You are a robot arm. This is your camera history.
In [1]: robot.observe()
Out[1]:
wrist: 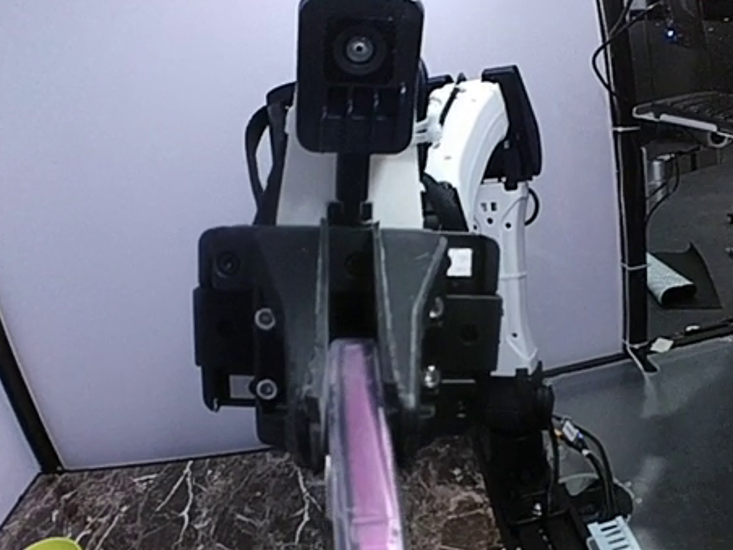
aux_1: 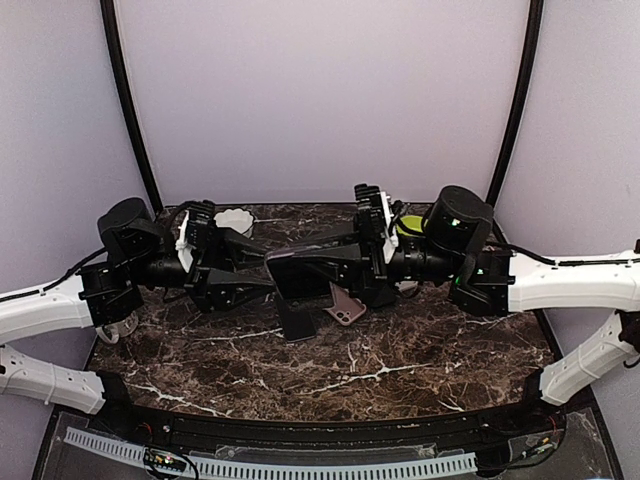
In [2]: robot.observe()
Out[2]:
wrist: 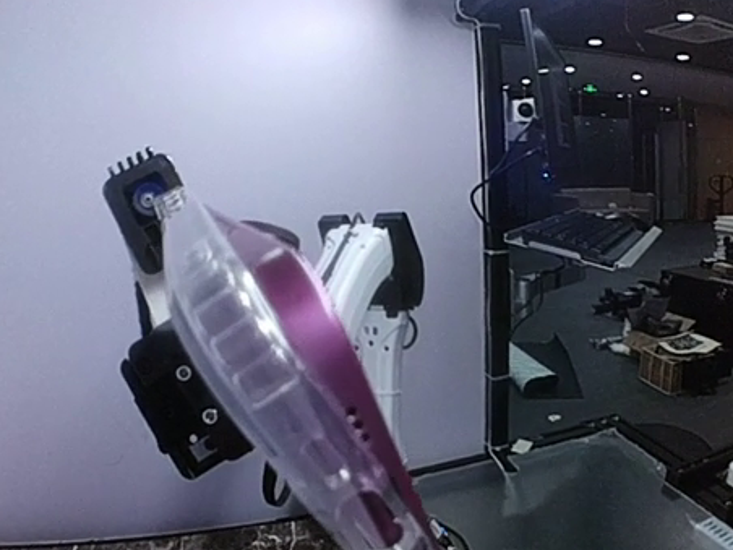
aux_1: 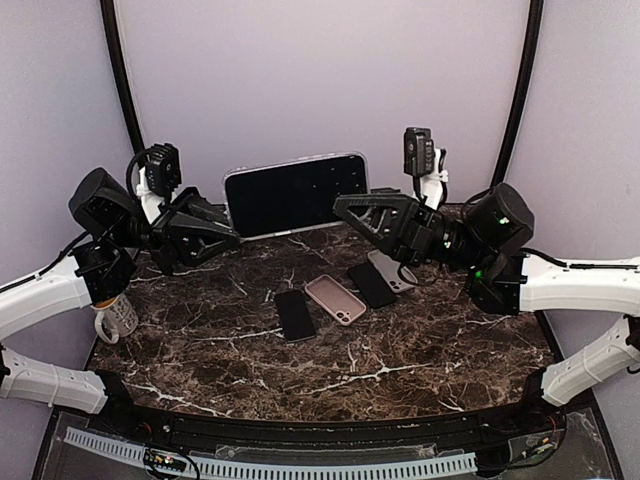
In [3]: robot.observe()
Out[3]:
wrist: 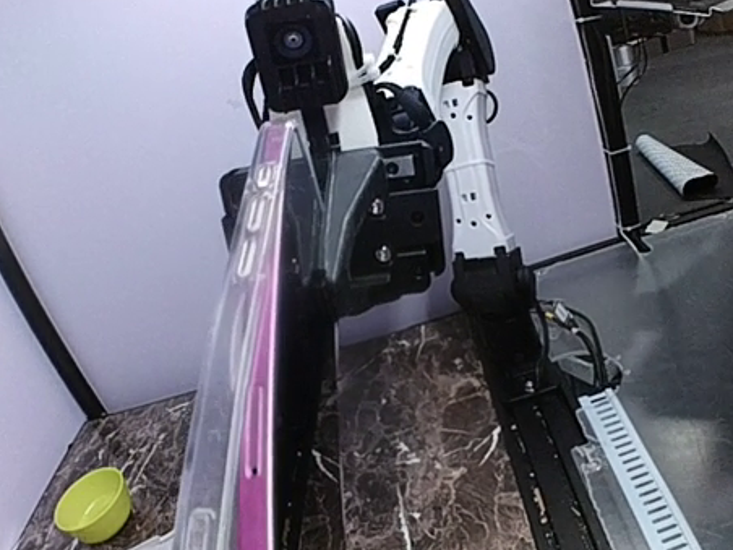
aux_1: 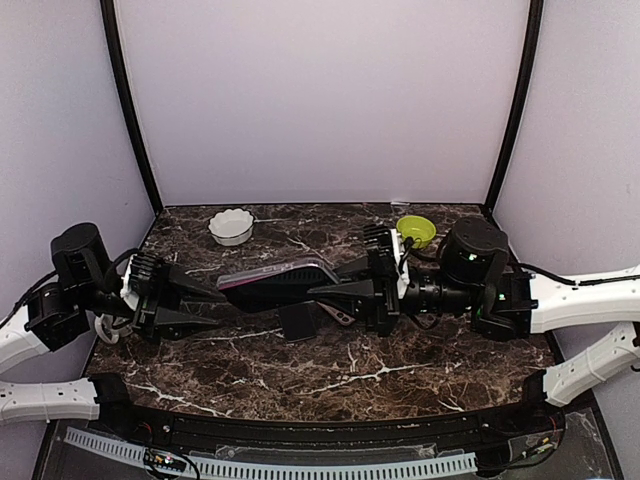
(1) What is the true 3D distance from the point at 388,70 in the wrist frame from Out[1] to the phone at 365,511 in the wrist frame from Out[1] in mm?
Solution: 120 mm
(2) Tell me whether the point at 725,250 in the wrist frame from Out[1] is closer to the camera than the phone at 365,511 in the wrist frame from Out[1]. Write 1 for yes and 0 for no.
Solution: 0
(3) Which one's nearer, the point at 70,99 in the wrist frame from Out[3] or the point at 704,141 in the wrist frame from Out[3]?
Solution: The point at 70,99 in the wrist frame from Out[3]
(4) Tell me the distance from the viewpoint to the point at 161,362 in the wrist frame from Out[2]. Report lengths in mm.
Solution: 234 mm
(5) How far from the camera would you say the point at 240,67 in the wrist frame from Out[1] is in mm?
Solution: 690 mm
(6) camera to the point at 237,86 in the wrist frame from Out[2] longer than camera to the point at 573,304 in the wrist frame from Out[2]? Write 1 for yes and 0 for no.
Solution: 0
